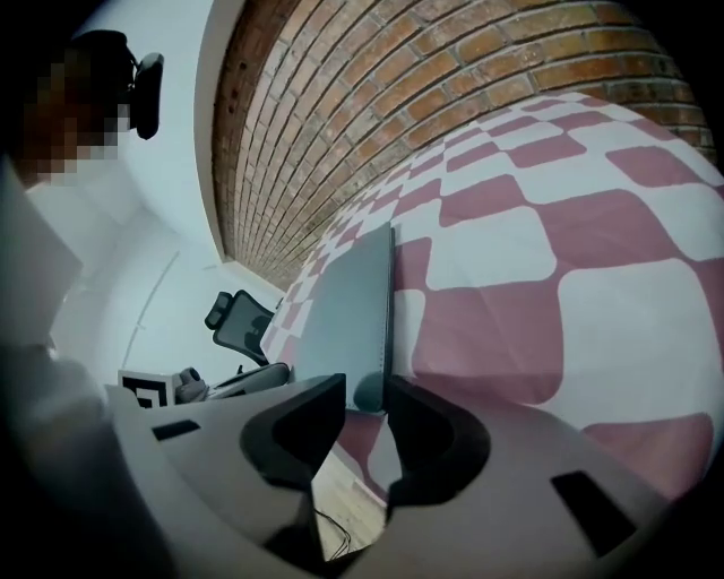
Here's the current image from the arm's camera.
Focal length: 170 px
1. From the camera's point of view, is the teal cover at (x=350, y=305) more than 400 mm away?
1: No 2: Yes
1
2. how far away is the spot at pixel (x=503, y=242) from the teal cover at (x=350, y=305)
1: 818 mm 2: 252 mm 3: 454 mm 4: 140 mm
4
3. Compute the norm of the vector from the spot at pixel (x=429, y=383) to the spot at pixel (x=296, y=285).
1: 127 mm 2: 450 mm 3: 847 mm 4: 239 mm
2
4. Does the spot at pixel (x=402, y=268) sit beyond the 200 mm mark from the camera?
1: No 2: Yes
1
